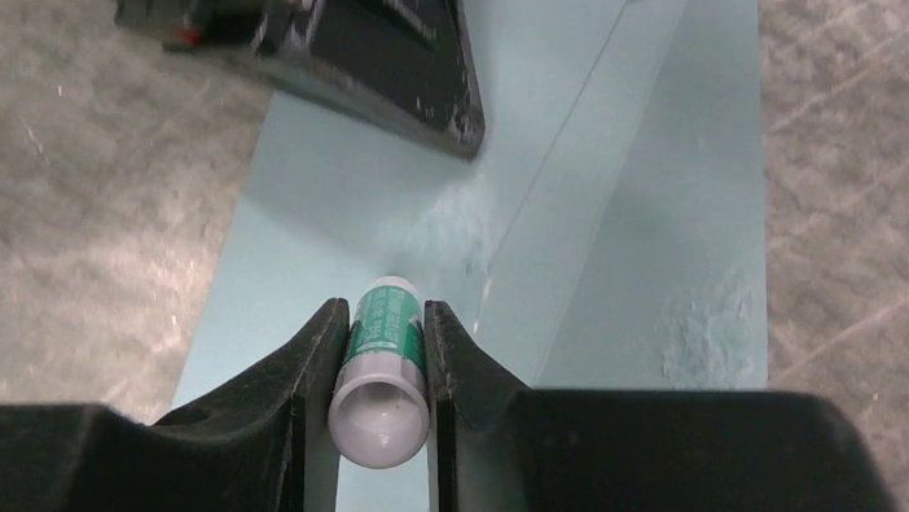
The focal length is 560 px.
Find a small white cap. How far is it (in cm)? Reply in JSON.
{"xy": [380, 399], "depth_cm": 11.1}
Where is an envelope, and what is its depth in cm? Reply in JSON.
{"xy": [582, 237], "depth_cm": 18.0}
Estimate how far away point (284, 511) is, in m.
0.07
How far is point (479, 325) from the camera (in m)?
0.18
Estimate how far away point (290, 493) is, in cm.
7.7
